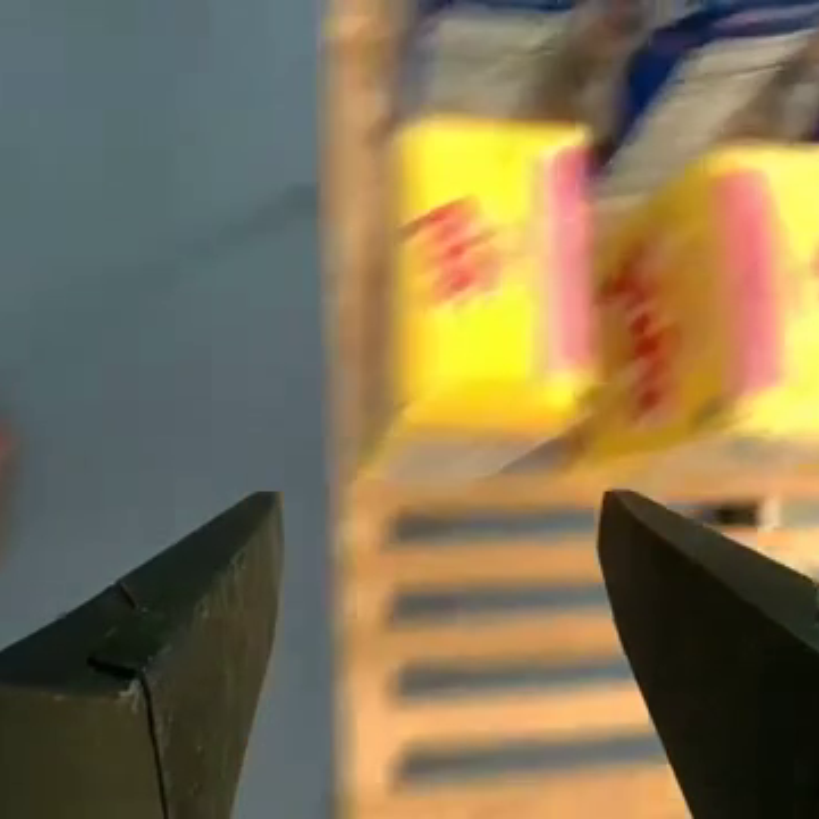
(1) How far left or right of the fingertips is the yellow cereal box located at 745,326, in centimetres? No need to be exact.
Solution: right 7cm
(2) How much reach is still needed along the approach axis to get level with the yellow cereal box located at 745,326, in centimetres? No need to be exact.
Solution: 7cm
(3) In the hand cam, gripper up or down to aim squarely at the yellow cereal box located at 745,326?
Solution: up
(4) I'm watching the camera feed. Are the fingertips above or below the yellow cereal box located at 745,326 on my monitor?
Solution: below
